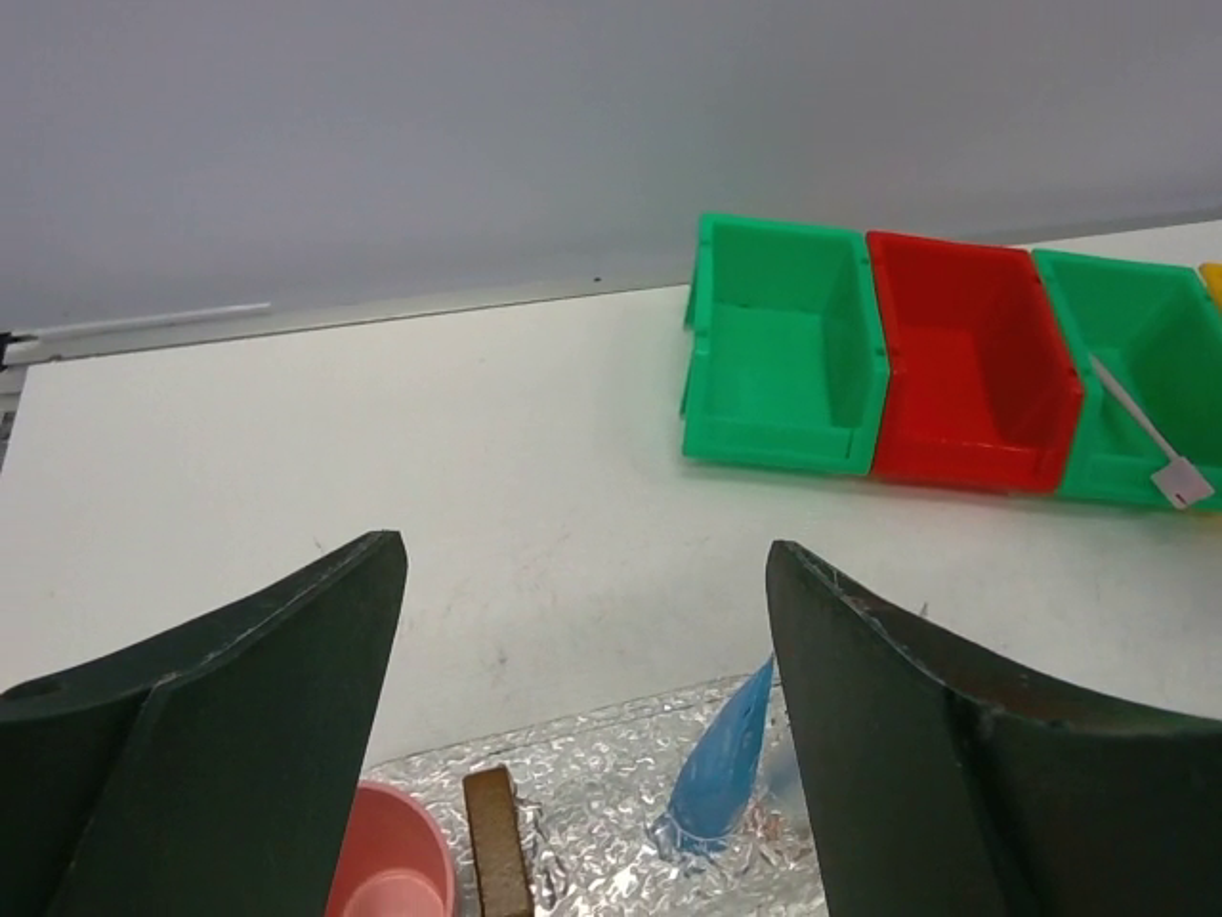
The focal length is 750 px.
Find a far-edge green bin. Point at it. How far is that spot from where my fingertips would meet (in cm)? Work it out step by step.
Where the fingertips would meet: at (581, 553), depth ≈ 14.9 cm
Far-edge green bin: at (791, 371), depth ≈ 55.7 cm
Forward = object depth - fingertip depth = 55.7 - 14.9 = 40.8 cm
Right of the fingertips ≈ 14.2 cm
Down from the fingertips ≈ -8.8 cm
Distance = √(forward² + right² + down²) = √(40.8² + 14.2² + (-8.8)²) = 44.1 cm
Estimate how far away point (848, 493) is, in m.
0.498
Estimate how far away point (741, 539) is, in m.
0.473
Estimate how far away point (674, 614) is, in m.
0.440
